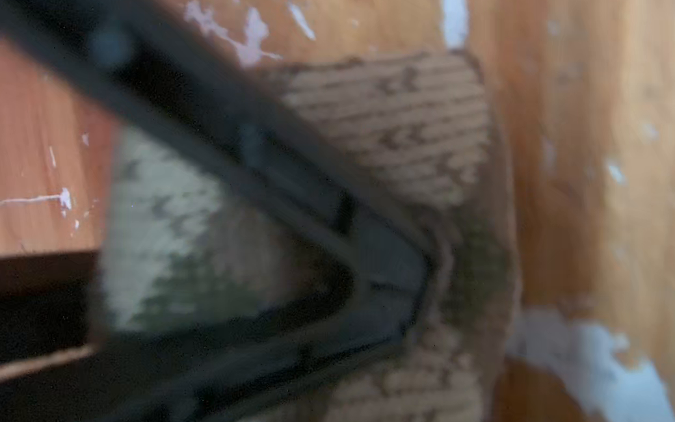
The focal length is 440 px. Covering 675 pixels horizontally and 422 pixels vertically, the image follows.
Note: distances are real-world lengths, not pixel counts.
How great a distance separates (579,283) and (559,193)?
1.5 cm

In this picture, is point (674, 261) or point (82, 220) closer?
point (674, 261)

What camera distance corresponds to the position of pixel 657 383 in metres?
0.073

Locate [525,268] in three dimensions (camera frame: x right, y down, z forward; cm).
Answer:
(3.5, 0.9, 8.2)

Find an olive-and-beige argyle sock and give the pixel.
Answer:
(396,135)

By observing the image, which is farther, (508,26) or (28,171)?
(28,171)

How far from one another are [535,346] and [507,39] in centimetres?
5.3

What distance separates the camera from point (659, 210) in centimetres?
6.6

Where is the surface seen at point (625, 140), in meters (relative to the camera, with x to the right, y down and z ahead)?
(0.045, -0.011, 0.066)

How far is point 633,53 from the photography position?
6.2cm

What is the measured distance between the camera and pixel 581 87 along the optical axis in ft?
0.223

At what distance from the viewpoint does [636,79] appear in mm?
63

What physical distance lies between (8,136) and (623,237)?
0.306m

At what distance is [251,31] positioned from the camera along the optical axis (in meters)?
0.111

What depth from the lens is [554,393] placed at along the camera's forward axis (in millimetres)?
85

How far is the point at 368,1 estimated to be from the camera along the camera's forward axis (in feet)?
0.288

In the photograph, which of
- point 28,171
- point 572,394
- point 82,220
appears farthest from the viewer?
point 28,171

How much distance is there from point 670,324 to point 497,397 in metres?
0.035
